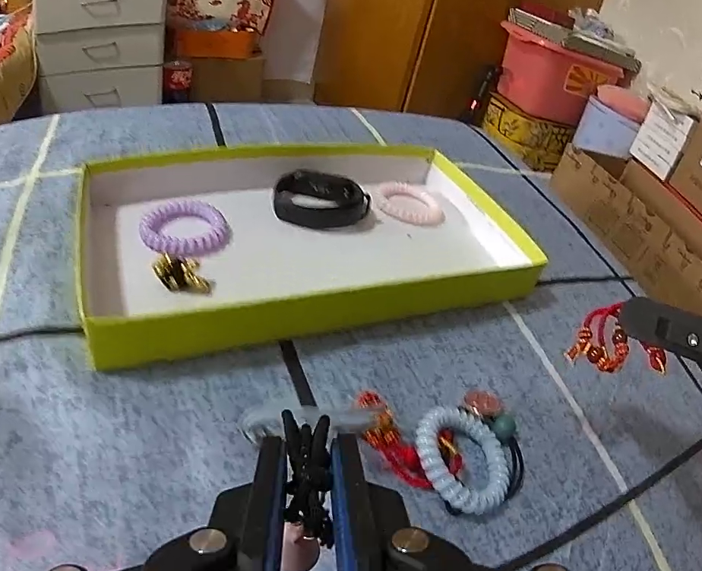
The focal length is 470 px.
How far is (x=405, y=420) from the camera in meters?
0.215

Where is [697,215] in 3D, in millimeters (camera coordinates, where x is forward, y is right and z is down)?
(753, 709, -159)

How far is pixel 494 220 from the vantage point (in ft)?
1.103

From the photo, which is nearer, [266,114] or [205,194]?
[205,194]

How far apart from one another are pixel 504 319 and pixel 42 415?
0.875 feet

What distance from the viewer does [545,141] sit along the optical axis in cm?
112.6

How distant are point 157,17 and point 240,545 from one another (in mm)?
1387

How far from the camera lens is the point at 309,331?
9.21 inches

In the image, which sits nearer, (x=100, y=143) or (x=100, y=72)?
(x=100, y=143)

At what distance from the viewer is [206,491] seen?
0.544 feet

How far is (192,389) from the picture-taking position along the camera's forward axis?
0.198 metres

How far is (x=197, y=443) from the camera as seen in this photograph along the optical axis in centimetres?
18.0

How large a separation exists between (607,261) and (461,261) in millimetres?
175

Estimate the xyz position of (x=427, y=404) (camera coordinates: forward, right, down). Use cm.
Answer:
(22.6, 3.9, 5.8)

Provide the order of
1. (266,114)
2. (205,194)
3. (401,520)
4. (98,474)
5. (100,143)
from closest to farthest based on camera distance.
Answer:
(401,520), (98,474), (205,194), (100,143), (266,114)

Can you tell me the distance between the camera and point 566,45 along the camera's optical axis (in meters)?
0.915

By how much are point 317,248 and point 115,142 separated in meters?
0.210

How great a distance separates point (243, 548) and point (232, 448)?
4.71 inches

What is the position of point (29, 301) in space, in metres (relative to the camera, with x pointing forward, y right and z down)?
(0.207, -0.171, 0.005)

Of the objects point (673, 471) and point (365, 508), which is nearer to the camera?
point (365, 508)

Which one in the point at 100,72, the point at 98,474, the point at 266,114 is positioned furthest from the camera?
the point at 100,72

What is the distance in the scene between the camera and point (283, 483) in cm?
9.4

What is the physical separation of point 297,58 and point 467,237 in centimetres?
170.5
